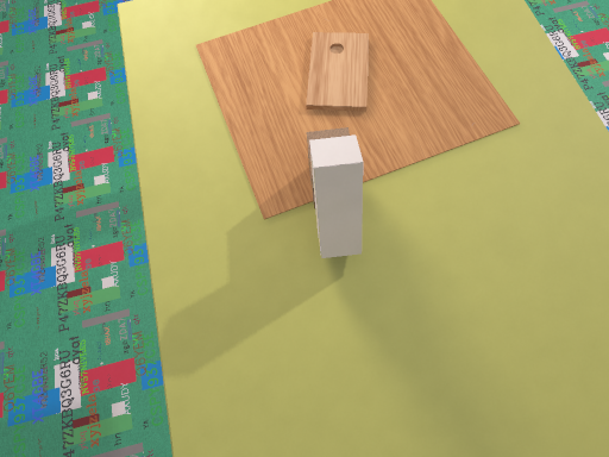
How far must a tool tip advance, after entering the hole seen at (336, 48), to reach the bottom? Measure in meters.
0.005
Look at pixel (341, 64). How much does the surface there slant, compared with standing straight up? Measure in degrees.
90
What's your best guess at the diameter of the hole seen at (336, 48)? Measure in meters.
0.018
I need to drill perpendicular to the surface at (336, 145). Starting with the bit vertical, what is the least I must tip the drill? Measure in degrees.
21
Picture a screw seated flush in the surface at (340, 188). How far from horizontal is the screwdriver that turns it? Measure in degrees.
21
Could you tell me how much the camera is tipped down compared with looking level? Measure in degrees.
67
